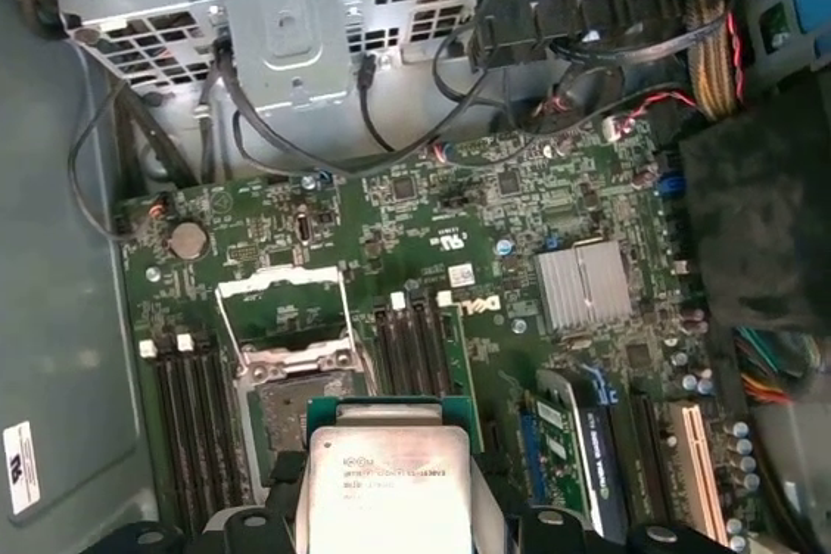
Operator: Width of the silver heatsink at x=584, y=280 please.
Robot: I'd put it at 4.5 cm.
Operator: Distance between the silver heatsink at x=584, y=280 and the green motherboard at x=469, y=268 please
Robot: ~6.1 cm
